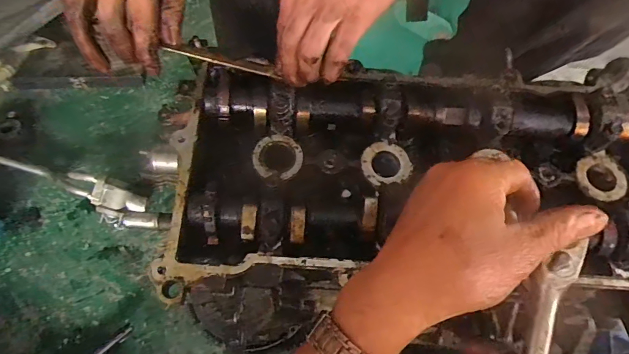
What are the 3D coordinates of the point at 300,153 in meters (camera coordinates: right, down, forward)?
(-0.012, -0.019, 0.333)

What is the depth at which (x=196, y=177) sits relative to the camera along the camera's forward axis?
0.31m

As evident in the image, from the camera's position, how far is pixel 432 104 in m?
0.34

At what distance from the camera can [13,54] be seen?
945 millimetres

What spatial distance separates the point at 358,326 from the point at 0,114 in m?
1.07

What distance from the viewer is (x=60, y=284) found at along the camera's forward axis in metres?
0.78

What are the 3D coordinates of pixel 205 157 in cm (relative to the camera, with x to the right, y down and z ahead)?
(-8.8, -1.6, 31.9)

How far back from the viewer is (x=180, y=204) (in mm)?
306

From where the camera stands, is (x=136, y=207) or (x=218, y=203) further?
(x=136, y=207)

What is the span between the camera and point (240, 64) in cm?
31.9

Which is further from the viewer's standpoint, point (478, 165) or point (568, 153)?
point (568, 153)

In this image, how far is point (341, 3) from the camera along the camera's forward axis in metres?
0.27

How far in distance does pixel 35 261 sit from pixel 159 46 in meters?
0.67

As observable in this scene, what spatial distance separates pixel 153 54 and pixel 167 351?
611mm

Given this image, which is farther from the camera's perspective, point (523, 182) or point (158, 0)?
point (158, 0)

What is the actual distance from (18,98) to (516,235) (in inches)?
44.60

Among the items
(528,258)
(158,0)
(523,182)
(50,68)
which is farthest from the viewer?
(50,68)

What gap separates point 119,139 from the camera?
982mm

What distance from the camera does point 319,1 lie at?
27.2 cm

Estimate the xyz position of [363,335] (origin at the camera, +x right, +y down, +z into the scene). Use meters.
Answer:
(0.025, 0.083, 0.209)

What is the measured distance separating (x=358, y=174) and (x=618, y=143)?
21.7cm

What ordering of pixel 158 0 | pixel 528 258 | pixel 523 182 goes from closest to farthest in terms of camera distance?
pixel 528 258, pixel 523 182, pixel 158 0

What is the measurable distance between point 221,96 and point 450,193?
0.19 meters
